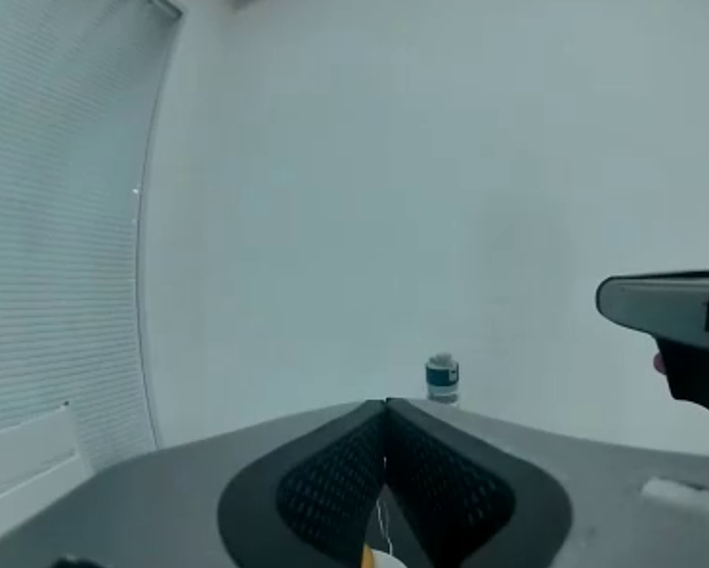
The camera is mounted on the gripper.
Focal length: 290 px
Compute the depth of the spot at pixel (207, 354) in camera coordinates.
114.0 cm
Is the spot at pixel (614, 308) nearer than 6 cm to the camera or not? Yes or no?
no
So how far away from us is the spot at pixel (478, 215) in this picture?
76.4 cm
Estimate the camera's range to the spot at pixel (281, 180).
102.3 cm
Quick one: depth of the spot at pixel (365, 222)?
89.5 cm
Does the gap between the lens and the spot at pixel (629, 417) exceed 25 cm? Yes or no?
yes
